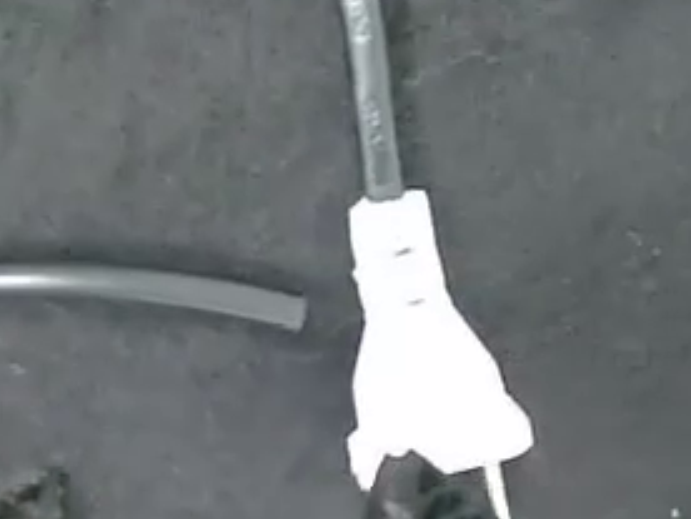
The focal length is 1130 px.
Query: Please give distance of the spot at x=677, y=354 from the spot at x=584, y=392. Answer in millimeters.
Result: 14 millimeters
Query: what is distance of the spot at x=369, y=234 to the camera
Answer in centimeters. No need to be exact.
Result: 16 centimeters
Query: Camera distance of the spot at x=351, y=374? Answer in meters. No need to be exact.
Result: 0.16 meters
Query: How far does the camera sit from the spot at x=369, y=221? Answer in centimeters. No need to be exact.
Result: 16 centimeters
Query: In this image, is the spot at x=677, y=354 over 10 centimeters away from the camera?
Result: Yes
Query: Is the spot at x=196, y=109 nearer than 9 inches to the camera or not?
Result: Yes
